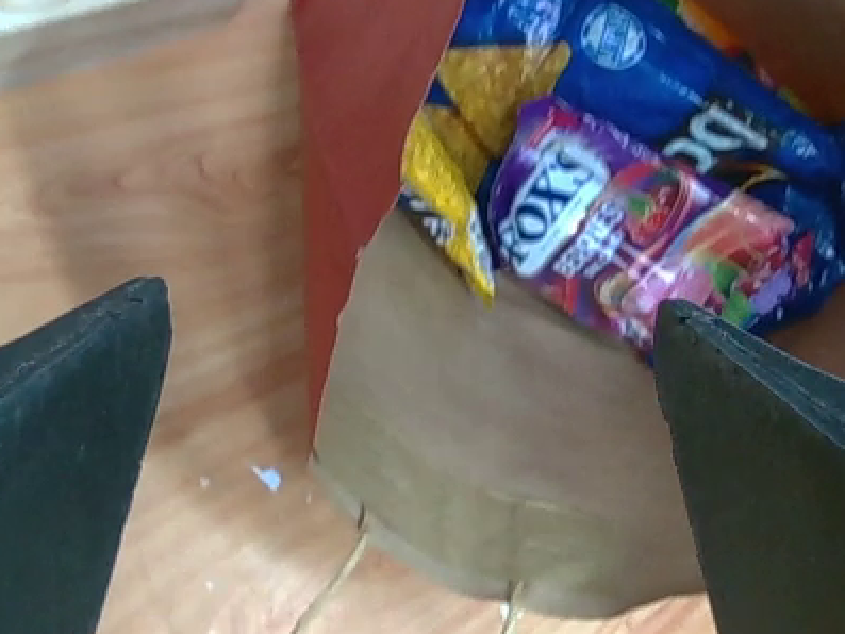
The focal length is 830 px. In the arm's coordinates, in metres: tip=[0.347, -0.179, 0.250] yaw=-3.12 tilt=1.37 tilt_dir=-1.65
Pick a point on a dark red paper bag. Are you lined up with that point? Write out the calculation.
Dark red paper bag: at (494, 437)
Spot straight below the gripper: (146, 472)
Error right in the picture ~ 0.149 m
Error up in the picture ~ 0.026 m
Picture right, in the arm's axes = (cos(yaw), sin(yaw)) = (cos(-3.12), sin(-3.12)) = (-1.000, -0.022)
Picture up, in the arm's axes = (-sin(yaw), cos(yaw)) = (0.022, -1.000)
Move = error right * picture right + error up * picture up = 0.149 * (-1.000, -0.022) + 0.026 * (0.022, -1.000) = (-0.148, -0.029) m
Target = tip + move = (0.347, -0.179) + (-0.148, -0.029) = (0.199, -0.208) m
Length of the move = sqrt((-0.148)**2 + (-0.029)**2) = 0.151 m
Lined up (within 0.02 m)? 0.151 >= 0.02, so no
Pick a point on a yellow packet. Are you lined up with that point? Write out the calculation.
Yellow packet: at (433, 194)
Spot straight below the gripper: (146, 472)
Error right in the picture ~ 0.096 m
Error up in the picture ~ 0.123 m
Picture right, in the arm's axes = (cos(yaw), sin(yaw)) = (cos(-3.12), sin(-3.12)) = (-1.000, -0.022)
Picture up, in the arm's axes = (-sin(yaw), cos(yaw)) = (0.022, -1.000)
Move = error right * picture right + error up * picture up = 0.096 * (-1.000, -0.022) + 0.123 * (0.022, -1.000) = (-0.093, -0.125) m
Target = tip + move = (0.347, -0.179) + (-0.093, -0.125) = (0.254, -0.304) m
Length of the move = sqrt((-0.093)**2 + (-0.125)**2) = 0.156 m
Lined up (within 0.02 m)? 0.156 >= 0.02, so no
